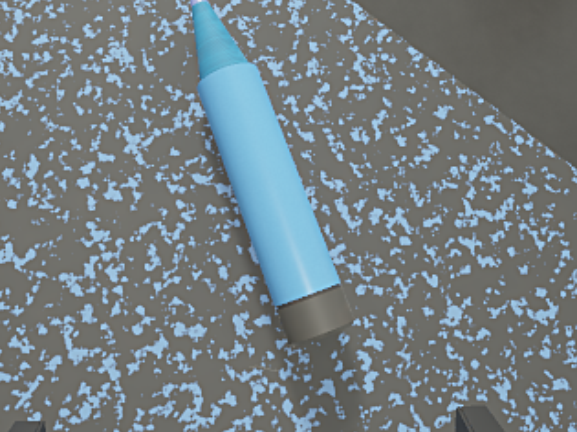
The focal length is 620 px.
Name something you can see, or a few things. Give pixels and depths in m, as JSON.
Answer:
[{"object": "marker", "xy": [266, 185], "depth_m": 0.162}]

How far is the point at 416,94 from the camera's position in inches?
7.67

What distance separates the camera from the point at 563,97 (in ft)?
3.195

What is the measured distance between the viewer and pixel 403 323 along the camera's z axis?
0.593ft

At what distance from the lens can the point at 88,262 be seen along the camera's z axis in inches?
6.62

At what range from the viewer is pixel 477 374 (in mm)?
182

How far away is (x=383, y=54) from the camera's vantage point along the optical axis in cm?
19.5

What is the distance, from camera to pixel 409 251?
185mm
